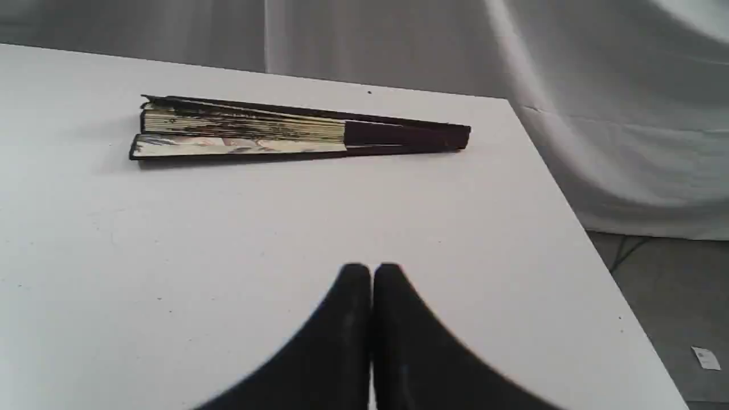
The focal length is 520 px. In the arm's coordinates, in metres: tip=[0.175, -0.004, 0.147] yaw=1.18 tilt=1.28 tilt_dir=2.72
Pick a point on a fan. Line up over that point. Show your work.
Fan: at (295, 130)
Where the gripper would land: below the image
Offset right in the image ≈ -0.050 m
Offset up in the image ≈ 0.370 m
Image right, in the arm's axes = (cos(yaw), sin(yaw)) = (cos(1.18), sin(1.18)) = (0.381, 0.925)
Image up, in the arm's axes = (-sin(yaw), cos(yaw)) = (-0.925, 0.381)
Move = offset right * image right + offset up * image up = -0.050 * (0.381, 0.925) + 0.370 * (-0.925, 0.381) = (-0.361, 0.095) m
New position = tip + move = (0.175, -0.004) + (-0.361, 0.095) = (-0.186, 0.091) m
Distance to move = sqrt((-0.361)^2 + 0.095^2) = 0.373 m
Lined up to begin with (within 0.02 m)? 0.373 >= 0.02, so no
